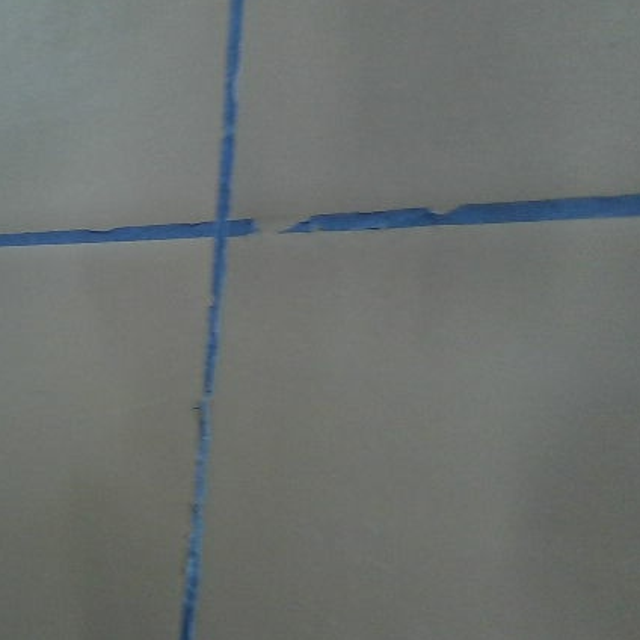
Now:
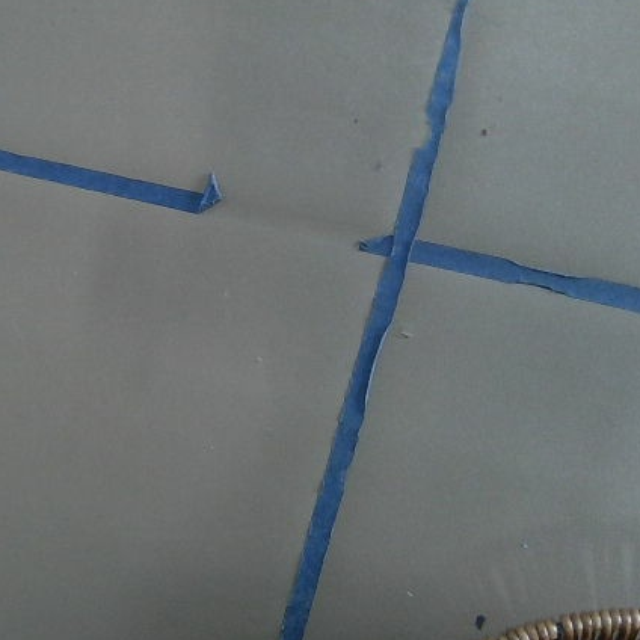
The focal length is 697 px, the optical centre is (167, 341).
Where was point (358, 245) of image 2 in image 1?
out of view
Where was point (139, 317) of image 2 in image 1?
out of view
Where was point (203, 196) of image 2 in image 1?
out of view
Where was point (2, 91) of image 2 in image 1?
[563, 135]
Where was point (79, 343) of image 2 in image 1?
out of view
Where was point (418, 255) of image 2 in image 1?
out of view
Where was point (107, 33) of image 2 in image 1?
out of view
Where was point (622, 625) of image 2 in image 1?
out of view
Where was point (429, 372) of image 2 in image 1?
out of view
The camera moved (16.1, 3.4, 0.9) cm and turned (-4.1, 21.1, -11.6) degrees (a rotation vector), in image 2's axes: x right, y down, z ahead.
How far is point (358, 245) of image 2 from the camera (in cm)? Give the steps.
Match in image 1: out of view, so can't triangulate
Depth: about 31.4 cm
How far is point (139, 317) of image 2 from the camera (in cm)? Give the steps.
Match in image 1: out of view, so can't triangulate
Depth: about 33.5 cm
